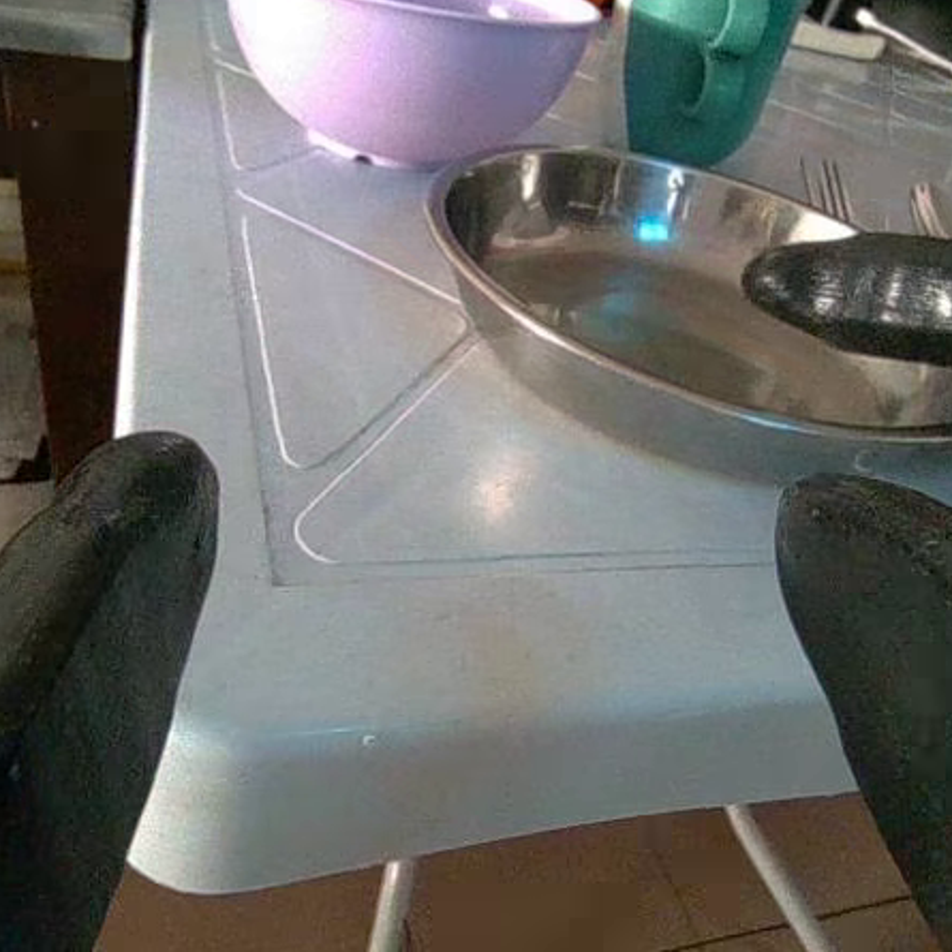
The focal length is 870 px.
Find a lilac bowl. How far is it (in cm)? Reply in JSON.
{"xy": [416, 58], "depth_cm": 27.7}
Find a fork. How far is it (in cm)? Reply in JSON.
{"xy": [824, 187], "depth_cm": 42.7}
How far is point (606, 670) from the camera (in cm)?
15.4
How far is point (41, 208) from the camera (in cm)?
48.7
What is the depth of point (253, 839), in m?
0.139
